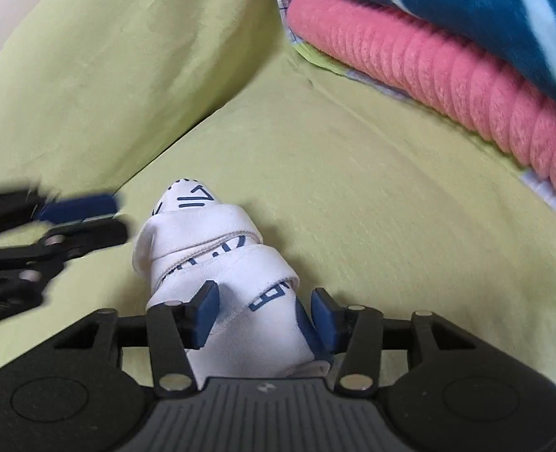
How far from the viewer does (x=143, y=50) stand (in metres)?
0.44

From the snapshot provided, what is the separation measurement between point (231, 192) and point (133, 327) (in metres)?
0.26

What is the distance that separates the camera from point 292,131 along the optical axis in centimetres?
37.3

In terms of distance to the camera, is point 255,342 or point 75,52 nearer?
point 255,342

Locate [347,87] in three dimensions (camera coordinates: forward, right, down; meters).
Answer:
(0.390, 0.094, -0.185)

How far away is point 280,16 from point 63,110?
16.95 inches

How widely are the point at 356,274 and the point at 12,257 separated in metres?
0.22

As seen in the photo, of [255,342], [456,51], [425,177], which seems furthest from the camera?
[425,177]

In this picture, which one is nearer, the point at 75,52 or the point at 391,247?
the point at 391,247

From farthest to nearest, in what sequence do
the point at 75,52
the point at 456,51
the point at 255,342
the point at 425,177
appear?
the point at 75,52 → the point at 425,177 → the point at 456,51 → the point at 255,342

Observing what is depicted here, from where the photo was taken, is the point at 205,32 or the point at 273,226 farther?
the point at 205,32

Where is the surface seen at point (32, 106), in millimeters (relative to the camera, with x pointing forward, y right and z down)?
(434, -462, -228)

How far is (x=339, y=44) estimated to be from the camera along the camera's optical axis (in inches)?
12.81

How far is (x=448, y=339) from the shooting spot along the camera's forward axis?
75 millimetres

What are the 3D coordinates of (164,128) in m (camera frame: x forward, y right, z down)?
(0.542, -0.209, -0.181)

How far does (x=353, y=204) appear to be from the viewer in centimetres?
24.8

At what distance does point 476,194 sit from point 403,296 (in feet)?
0.32

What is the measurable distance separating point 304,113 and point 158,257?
296 mm

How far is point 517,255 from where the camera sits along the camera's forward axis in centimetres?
15.7

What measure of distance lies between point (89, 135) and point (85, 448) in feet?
1.97

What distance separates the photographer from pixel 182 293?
151 millimetres

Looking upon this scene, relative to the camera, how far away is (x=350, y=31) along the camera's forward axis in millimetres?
298

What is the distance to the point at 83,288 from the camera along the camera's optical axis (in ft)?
1.27
